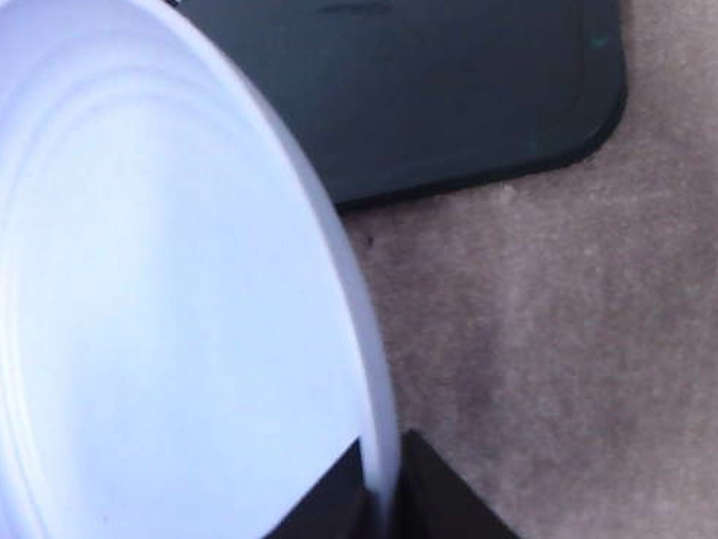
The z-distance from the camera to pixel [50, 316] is 21 centimeters.
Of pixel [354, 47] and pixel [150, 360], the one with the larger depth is pixel [354, 47].
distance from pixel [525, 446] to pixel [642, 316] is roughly 6 centimeters
